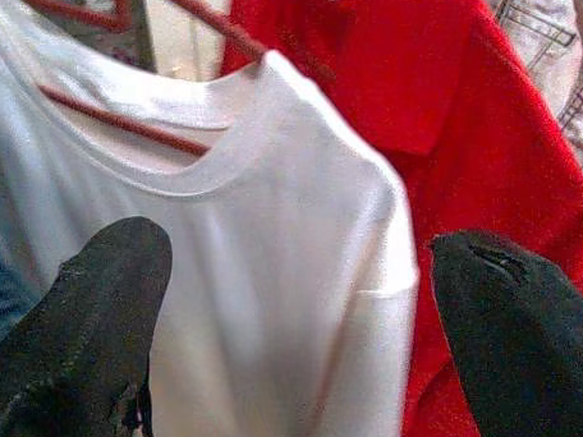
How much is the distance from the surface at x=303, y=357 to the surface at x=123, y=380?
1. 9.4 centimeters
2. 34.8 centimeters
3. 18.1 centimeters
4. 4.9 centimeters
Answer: 3.
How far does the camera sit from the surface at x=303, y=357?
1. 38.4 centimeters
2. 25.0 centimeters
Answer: 2.
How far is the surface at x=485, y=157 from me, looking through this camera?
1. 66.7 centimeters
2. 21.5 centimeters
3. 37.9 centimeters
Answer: 2.
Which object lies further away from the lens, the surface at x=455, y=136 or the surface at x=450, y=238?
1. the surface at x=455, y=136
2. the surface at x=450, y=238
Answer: 1.
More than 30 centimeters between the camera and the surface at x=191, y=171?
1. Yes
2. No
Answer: 2.
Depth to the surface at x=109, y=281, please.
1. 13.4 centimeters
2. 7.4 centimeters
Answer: 2.
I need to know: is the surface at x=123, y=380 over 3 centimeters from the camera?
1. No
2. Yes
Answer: 2.
